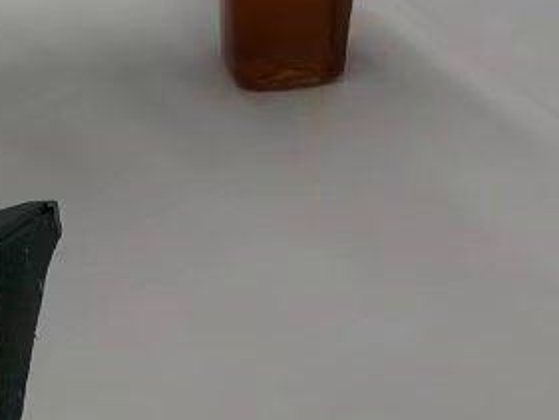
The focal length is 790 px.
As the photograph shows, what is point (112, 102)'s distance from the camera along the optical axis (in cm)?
34.5

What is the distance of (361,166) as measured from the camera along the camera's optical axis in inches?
12.66

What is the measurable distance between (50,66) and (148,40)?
5.0 cm

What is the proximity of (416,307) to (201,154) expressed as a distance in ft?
0.362

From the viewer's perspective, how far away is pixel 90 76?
0.358 metres

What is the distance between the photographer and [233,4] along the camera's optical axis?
322mm

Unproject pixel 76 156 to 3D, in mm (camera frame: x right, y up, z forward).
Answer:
(-83, 22, 318)

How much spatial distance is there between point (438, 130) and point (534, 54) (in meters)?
0.083

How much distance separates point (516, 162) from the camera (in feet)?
1.072

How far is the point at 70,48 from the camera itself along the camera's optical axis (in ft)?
1.224

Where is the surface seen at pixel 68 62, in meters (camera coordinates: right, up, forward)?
(-0.100, 0.070, 0.365)

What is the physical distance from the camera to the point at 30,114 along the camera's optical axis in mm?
336

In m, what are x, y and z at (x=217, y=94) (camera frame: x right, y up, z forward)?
(-0.028, 0.052, 0.353)

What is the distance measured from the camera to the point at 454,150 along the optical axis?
1.087ft

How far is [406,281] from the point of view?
0.910ft
